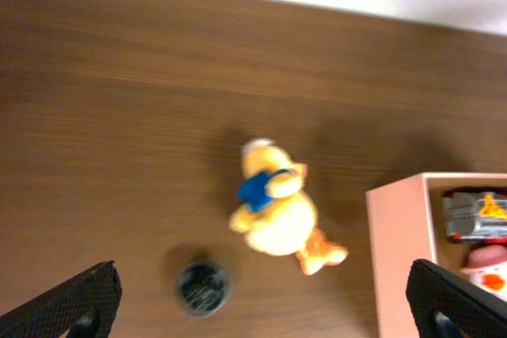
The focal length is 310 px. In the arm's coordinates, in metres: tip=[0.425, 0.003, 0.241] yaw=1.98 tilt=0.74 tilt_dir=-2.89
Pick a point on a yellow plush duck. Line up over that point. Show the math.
Yellow plush duck: at (274, 220)
Going straight down, the gripper lands at: (230, 261)
Offset right in the image ≈ 0.037 m
Offset up in the image ≈ 0.040 m
Image right, in the arm's axes = (cos(yaw), sin(yaw)) = (cos(1.98), sin(1.98)) = (-0.398, 0.917)
Image up, in the arm's axes = (-sin(yaw), cos(yaw)) = (-0.917, -0.398)
Move = offset right × image right + offset up × image up = 0.037 × (-0.398, 0.917) + 0.040 × (-0.917, -0.398) = (-0.051, 0.018) m
Goal = tip + move = (0.425, 0.003) + (-0.051, 0.018) = (0.374, 0.021) m
Distance to move = √((-0.051)² + 0.018²) = 0.054 m
Lined up already (within 0.02 m)? 0.054 ≥ 0.02, so no
